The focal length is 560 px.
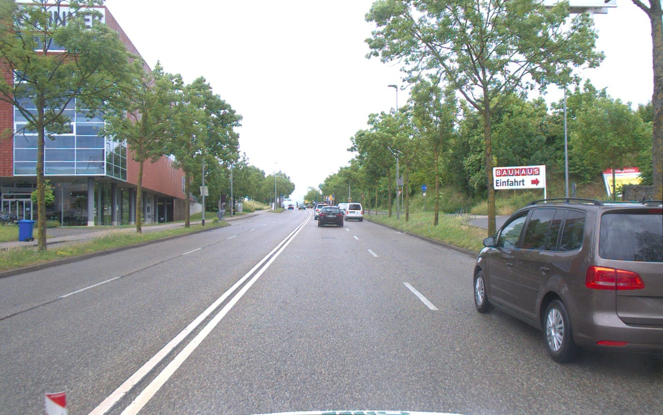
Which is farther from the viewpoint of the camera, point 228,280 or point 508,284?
point 228,280

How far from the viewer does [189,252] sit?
19.9m

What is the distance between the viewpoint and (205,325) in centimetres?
723

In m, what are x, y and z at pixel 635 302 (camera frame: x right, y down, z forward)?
(2.42, 0.76, 4.52)

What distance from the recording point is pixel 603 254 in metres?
5.00

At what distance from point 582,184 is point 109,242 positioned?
38.5 meters

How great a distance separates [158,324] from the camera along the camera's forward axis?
7456 millimetres

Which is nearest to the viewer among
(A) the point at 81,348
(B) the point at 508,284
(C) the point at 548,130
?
(A) the point at 81,348

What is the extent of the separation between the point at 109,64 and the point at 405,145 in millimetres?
24158

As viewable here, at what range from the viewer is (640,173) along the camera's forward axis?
28.0 metres

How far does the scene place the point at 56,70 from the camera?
61.2 feet

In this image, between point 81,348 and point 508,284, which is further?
point 508,284

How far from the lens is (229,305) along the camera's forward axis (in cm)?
859

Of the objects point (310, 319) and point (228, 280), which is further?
point (228, 280)

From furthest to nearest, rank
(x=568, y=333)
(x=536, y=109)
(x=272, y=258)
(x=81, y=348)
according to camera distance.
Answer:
(x=536, y=109), (x=272, y=258), (x=81, y=348), (x=568, y=333)

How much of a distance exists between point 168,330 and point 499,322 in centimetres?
432

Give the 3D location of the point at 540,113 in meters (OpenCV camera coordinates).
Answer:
(19.09, -8.13, 52.39)

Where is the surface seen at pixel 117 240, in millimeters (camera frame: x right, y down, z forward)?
(-9603, 1519, 24387)

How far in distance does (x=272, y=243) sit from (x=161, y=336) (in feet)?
53.9

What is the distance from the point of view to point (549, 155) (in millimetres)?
48422

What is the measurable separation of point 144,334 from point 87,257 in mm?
13580

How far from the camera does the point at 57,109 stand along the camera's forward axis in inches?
762

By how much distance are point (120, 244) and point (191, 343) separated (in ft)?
61.2
